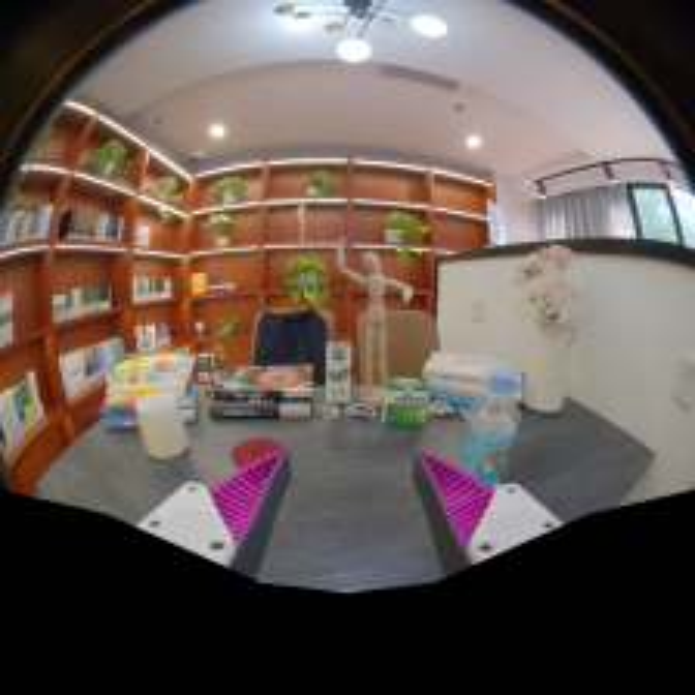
Input: Give me the range from the camera to the spot at pixel x=200, y=259. I need it in metres.
Output: Around 2.35 meters.
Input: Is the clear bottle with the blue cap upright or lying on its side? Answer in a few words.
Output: It is upright
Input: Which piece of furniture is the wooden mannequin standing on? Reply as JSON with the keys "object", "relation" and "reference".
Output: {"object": "wooden mannequin", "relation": "on", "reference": "table"}
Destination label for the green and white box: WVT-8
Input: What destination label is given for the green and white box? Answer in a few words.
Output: WVT-8
Input: From the camera, how far is the white cup at x=162, y=426 (metres)?
Output: Around 0.34 meters.
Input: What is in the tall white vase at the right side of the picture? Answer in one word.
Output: flowers
